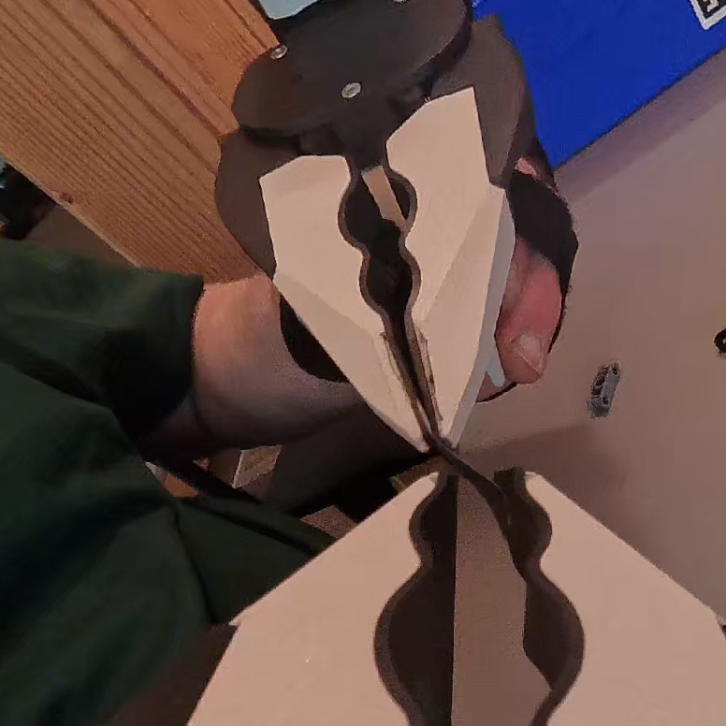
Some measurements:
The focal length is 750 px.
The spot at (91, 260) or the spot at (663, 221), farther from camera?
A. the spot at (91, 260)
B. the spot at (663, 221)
A. the spot at (91, 260)
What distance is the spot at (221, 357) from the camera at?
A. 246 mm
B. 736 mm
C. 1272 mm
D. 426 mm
D. 426 mm
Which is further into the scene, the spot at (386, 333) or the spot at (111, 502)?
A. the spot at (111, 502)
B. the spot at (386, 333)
A. the spot at (111, 502)
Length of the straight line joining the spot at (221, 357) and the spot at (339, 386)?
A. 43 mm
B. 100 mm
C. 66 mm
C. 66 mm
